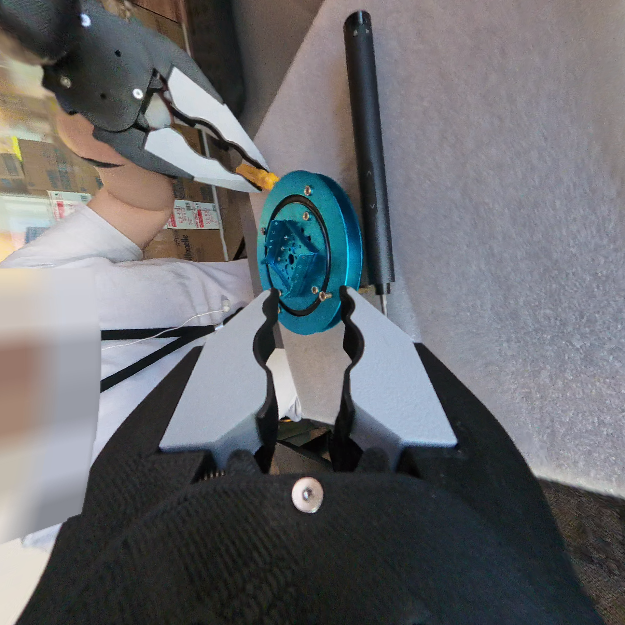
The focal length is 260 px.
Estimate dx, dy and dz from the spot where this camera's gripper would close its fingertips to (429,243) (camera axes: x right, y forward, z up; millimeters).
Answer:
(67, -6, 25)

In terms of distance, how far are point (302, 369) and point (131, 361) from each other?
26.2 centimetres

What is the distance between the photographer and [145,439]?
0.210 ft

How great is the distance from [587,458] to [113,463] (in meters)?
0.166

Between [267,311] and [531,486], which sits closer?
[531,486]

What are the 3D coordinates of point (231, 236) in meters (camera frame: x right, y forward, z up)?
(-0.717, 2.323, 0.673)

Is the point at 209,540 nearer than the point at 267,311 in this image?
Yes

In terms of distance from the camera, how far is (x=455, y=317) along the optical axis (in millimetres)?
141

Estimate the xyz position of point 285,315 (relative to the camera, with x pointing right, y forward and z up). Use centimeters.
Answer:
(-2.2, 21.9, -0.3)

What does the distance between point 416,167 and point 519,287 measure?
83mm

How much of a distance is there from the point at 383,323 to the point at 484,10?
14.3 cm

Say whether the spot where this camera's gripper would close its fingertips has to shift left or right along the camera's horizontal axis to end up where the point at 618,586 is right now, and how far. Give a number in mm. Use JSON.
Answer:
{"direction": "right", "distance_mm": 740}

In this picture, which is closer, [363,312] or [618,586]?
[363,312]

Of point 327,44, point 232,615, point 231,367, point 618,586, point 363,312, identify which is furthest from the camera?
point 618,586

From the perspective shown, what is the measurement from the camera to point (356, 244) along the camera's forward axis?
16.0 cm

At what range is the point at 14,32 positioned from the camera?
11.9 cm

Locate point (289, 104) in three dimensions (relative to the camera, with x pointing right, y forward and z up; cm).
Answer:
(-2.0, 23.0, 18.3)

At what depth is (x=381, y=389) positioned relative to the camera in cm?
7.7

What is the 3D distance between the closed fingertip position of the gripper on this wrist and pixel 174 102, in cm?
19.9

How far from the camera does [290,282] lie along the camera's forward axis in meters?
0.208

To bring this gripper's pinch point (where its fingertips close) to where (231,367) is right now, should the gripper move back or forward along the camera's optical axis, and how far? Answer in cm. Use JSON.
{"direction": "back", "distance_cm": 6.9}

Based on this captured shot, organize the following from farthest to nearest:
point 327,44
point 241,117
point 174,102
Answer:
1. point 241,117
2. point 174,102
3. point 327,44

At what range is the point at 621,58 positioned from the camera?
86mm

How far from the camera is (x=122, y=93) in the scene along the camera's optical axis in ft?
0.639

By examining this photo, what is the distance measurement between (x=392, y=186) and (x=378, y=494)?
16.2cm

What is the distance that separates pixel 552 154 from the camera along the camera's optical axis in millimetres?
102

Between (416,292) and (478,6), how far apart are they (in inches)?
5.09
